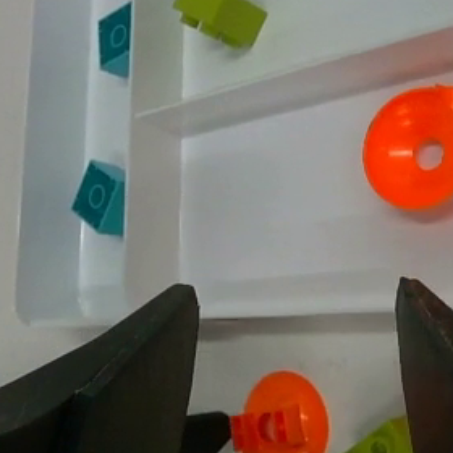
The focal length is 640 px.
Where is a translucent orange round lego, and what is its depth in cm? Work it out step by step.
Pixel: (421, 120)
Edge pixels: (417, 89), (424, 209)
Span in the image = √((424 − 417)² + (209 − 89)²) = 120 px
True span ≈ 4.7 cm
Distance = focal length × true span / span in the image = 640 × 4.7 / 120 = 25.1 cm
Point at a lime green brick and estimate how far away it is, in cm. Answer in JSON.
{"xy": [224, 15], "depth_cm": 30.3}
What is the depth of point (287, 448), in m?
0.274
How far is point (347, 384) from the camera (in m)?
0.274
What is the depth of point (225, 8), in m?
0.302
